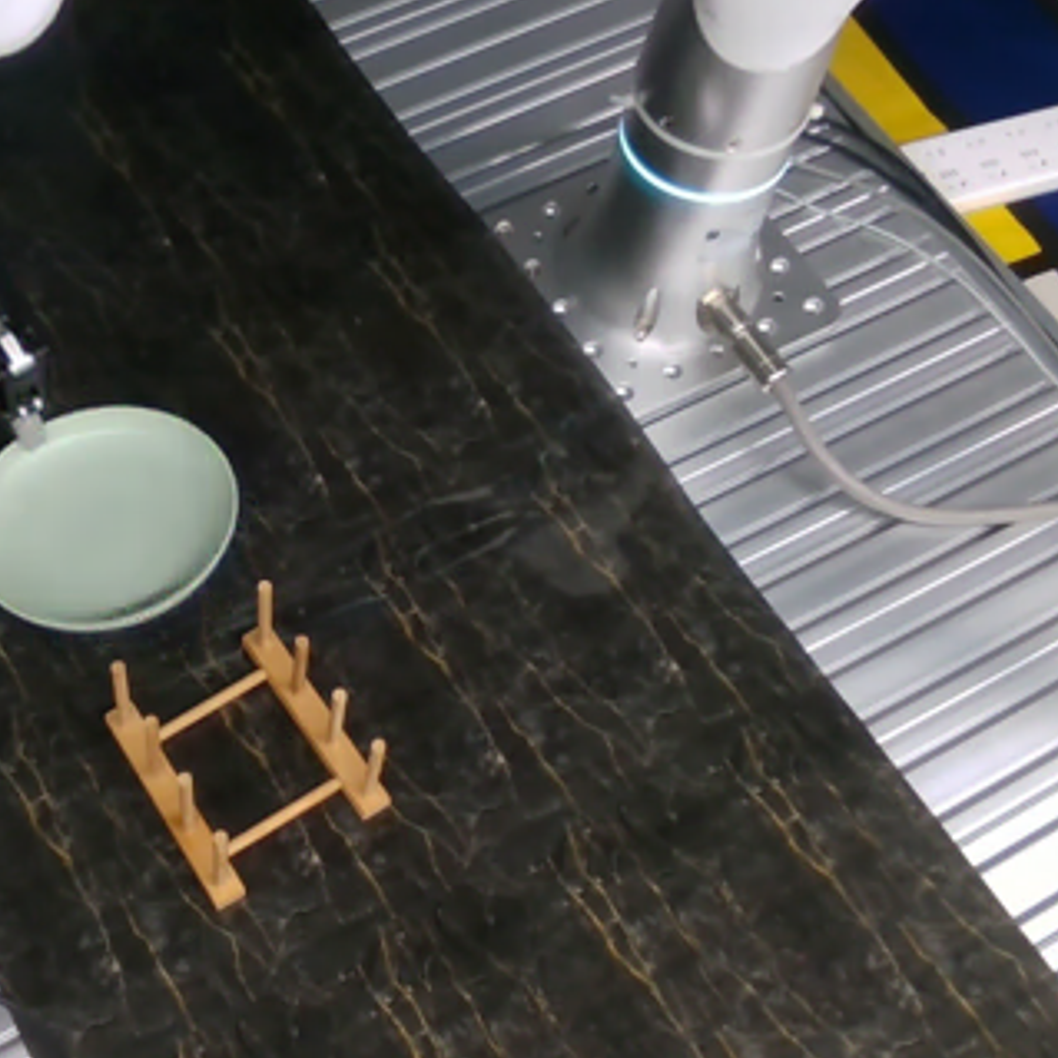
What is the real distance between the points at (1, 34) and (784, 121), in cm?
52.7
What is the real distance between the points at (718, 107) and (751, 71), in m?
0.04
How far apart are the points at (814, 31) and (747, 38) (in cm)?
3.9
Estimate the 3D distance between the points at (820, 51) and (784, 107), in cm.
4.6
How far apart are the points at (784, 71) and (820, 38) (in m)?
0.03
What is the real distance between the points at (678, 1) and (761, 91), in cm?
7.8
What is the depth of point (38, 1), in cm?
77.9
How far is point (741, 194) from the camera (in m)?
1.07
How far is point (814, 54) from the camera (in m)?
0.96
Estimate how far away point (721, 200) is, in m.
1.08
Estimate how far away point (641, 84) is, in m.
1.05
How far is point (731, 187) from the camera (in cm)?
106.4
